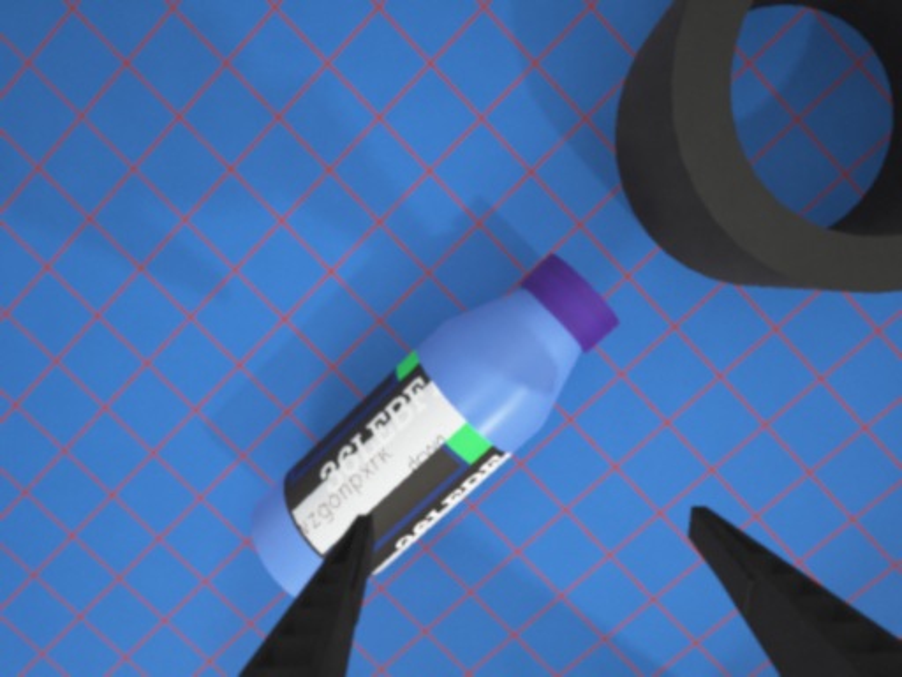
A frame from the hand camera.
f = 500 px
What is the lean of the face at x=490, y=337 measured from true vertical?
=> 50°
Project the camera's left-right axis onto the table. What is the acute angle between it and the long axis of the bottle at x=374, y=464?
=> 44°
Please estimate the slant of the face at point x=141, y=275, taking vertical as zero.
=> 90°
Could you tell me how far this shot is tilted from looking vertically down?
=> 8°
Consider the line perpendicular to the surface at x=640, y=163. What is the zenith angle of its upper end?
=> 90°
